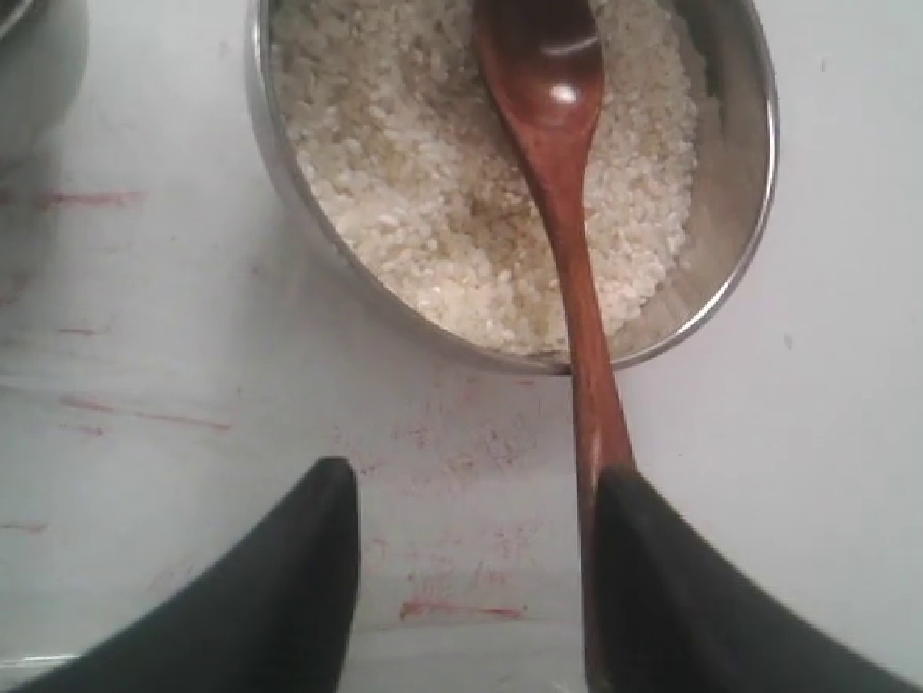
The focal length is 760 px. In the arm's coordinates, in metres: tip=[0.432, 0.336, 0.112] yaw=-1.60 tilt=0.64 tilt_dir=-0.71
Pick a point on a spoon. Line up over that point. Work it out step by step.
Spoon: at (539, 50)
Spot straight below the gripper: (319, 493)
Gap right in the picture ≈ 0.042 m
Gap up in the picture ≈ 0.117 m
Picture right, in the arm's axes = (cos(yaw), sin(yaw)) = (cos(-1.60), sin(-1.60)) = (-0.029, -1.000)
Picture up, in the arm's axes = (-sin(yaw), cos(yaw)) = (1.000, -0.029)
Move = gap right * picture right + gap up * picture up = 0.042 * (-0.029, -1.000) + 0.117 * (1.000, -0.029) = (0.116, -0.045) m
Target = tip + move = (0.432, 0.336) + (0.116, -0.045) = (0.548, 0.291) m
Length of the move = sqrt(0.116^2 + (-0.045)^2) = 0.124 m
Lined up before the move (within 0.02 m)? 0.124 >= 0.02, so no
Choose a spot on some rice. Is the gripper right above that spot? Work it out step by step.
Rice: at (411, 170)
Spot straight below the gripper: (319, 493)
Gap right in the picture ≈ 0.010 m
Gap up in the picture ≈ 0.082 m
Picture right, in the arm's axes = (cos(yaw), sin(yaw)) = (cos(-1.60), sin(-1.60)) = (-0.029, -1.000)
Picture up, in the arm's axes = (-sin(yaw), cos(yaw)) = (1.000, -0.029)
Move = gap right * picture right + gap up * picture up = 0.010 * (-0.029, -1.000) + 0.082 * (1.000, -0.029) = (0.082, -0.012) m
Target = tip + move = (0.432, 0.336) + (0.082, -0.012) = (0.514, 0.324) m
Length of the move = sqrt(0.082^2 + (-0.012)^2) = 0.083 m
Lined up (within 0.02 m)? 0.083 >= 0.02, so no
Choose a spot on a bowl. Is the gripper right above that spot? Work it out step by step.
Bowl: at (722, 39)
Spot straight below the gripper: (319, 493)
Gap right in the picture ≈ 0.098 m
Gap up in the picture ≈ 0.131 m
Picture right, in the arm's axes = (cos(yaw), sin(yaw)) = (cos(-1.60), sin(-1.60)) = (-0.029, -1.000)
Picture up, in the arm's axes = (-sin(yaw), cos(yaw)) = (1.000, -0.029)
Move = gap right * picture right + gap up * picture up = 0.098 * (-0.029, -1.000) + 0.131 * (1.000, -0.029) = (0.128, -0.102) m
Target = tip + move = (0.432, 0.336) + (0.128, -0.102) = (0.560, 0.234) m
Length of the move = sqrt(0.128^2 + (-0.102)^2) = 0.164 m
Lined up (within 0.02 m)? 0.164 >= 0.02, so no
